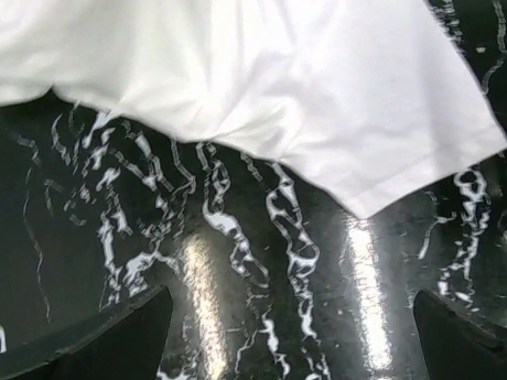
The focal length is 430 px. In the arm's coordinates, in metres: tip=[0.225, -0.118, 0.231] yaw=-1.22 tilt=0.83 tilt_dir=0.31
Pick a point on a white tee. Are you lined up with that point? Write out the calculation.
White tee: pixel (334, 77)
Going straight down, the gripper lands at: (282, 258)
Error right in the picture ≈ 0.042 m
Error up in the picture ≈ 0.155 m
Picture right, in the arm's axes = (cos(yaw), sin(yaw)) = (cos(-1.22), sin(-1.22)) = (0.344, -0.939)
Picture up, in the arm's axes = (-sin(yaw), cos(yaw)) = (0.939, 0.344)
Move = error right × picture right + error up × picture up = 0.042 × (0.344, -0.939) + 0.155 × (0.939, 0.344) = (0.160, 0.014) m
Target = tip + move = (0.225, -0.118) + (0.160, 0.014) = (0.385, -0.104) m
Distance to move = √(0.160² + 0.014²) = 0.161 m
Lined up (within 0.02 m)? 0.161 ≥ 0.02, so no
